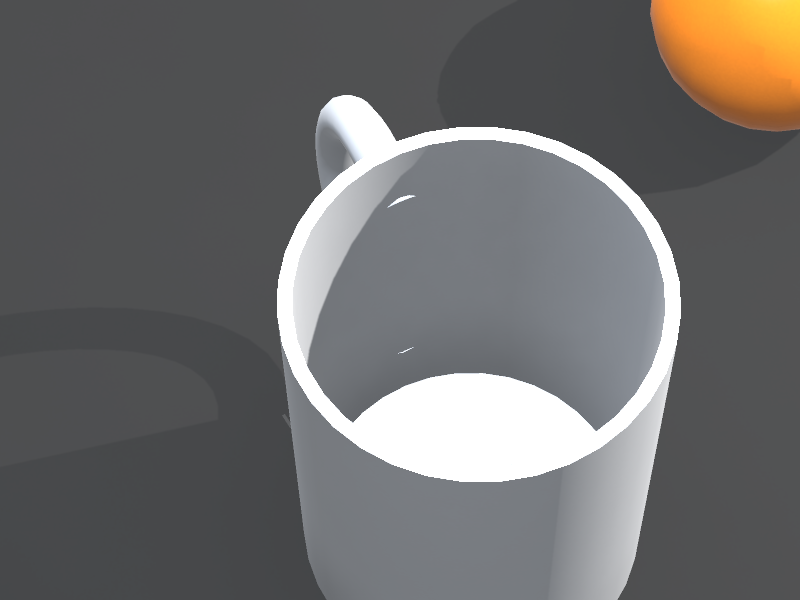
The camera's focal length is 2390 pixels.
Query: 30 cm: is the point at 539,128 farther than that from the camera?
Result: yep
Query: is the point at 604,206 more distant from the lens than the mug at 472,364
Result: nope
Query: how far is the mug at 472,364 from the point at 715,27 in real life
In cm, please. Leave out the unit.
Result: 9.8
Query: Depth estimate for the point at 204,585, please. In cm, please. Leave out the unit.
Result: 54.8
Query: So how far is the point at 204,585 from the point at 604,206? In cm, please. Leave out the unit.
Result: 13.9
